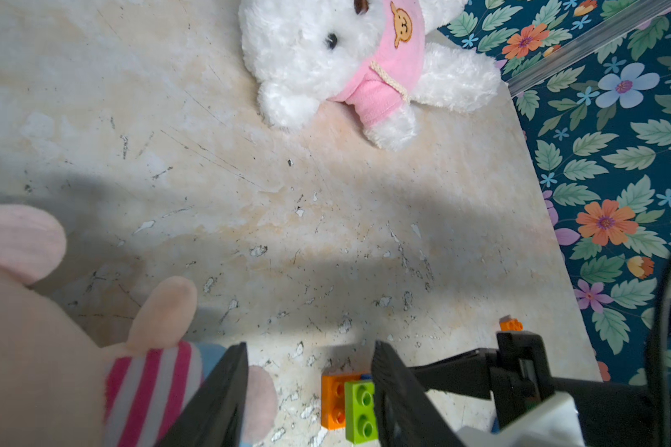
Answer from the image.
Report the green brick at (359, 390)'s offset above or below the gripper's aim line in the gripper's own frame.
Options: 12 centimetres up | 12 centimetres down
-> 12 centimetres down
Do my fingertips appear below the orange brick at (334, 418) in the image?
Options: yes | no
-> no
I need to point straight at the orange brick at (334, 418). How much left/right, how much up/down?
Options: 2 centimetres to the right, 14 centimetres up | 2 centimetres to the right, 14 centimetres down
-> 2 centimetres to the right, 14 centimetres down
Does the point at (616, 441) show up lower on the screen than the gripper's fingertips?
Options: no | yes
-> yes
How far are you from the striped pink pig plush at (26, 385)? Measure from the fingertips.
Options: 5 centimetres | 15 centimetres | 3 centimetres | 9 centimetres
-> 9 centimetres
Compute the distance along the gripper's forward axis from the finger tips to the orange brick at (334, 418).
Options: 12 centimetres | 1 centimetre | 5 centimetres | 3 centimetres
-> 5 centimetres
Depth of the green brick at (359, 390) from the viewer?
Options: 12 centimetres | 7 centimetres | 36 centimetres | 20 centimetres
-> 20 centimetres
